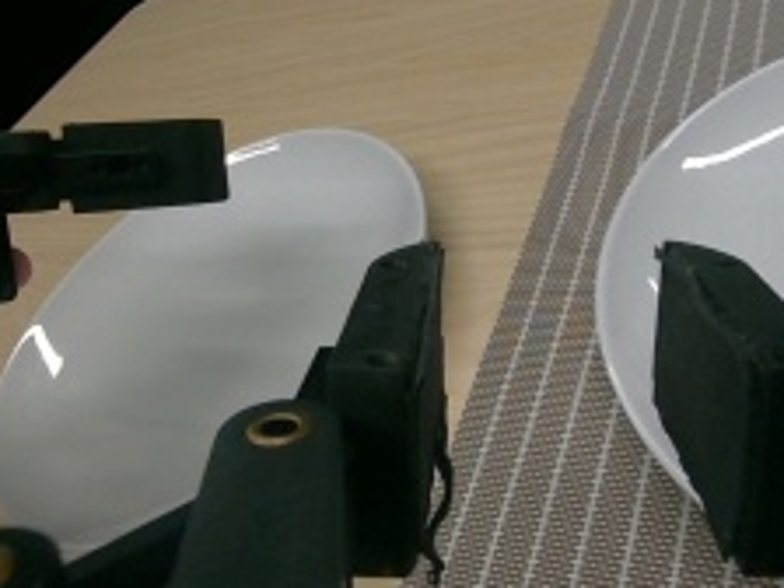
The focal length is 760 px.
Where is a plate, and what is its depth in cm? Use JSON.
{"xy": [180, 330], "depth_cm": 32.9}
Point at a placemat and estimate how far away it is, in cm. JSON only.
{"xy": [593, 586], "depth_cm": 19.3}
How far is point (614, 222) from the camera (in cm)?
25.1
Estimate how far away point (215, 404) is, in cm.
29.0
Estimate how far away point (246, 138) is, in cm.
43.5
